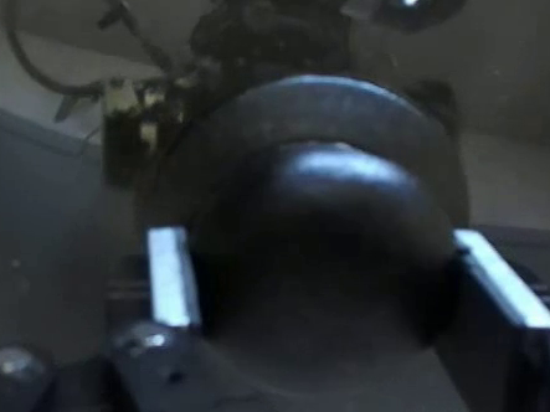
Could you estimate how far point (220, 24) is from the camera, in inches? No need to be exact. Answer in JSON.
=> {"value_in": 8}
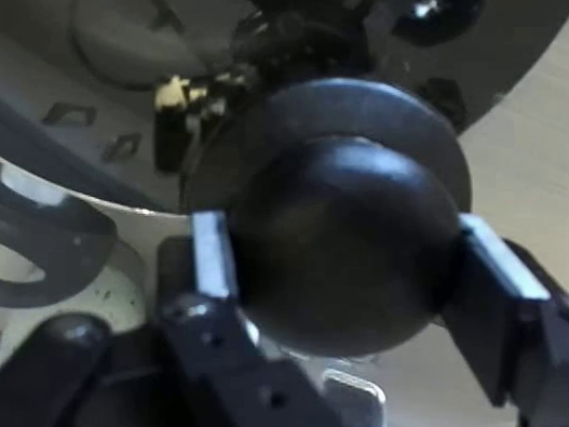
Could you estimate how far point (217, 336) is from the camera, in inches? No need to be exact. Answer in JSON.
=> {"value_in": 5}
